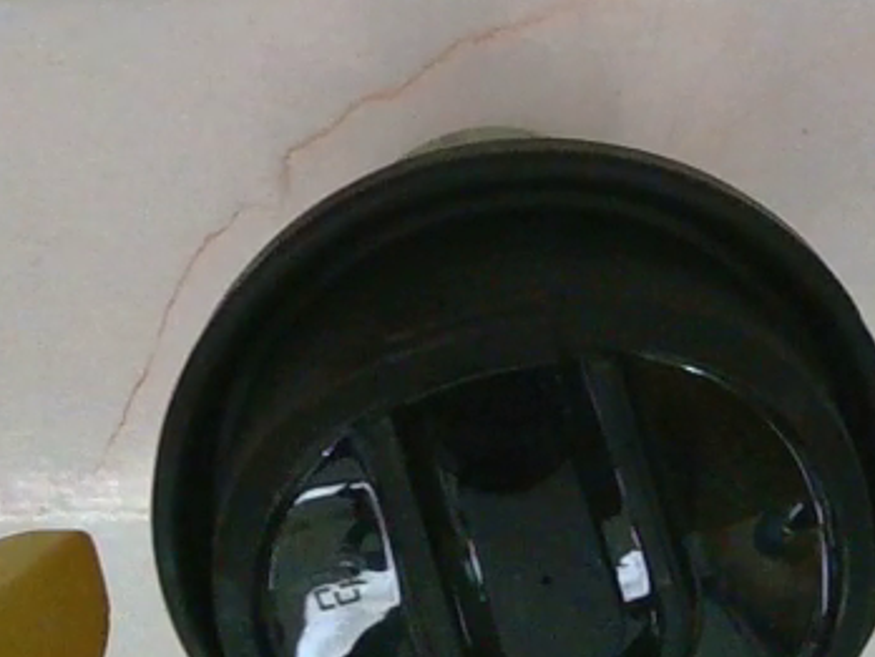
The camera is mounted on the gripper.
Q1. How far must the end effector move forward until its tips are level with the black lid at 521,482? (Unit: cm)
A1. 0.7 cm

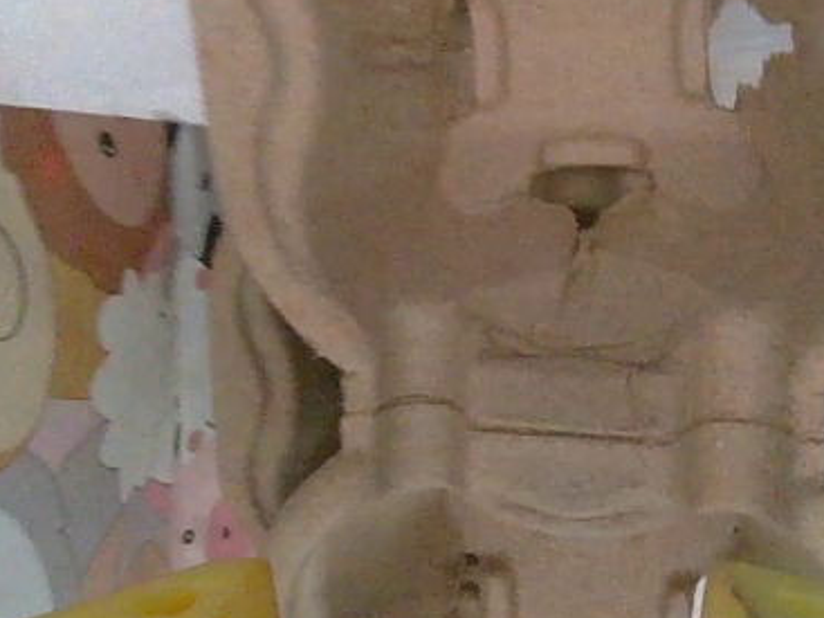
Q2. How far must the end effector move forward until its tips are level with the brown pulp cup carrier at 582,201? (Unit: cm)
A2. 8.6 cm

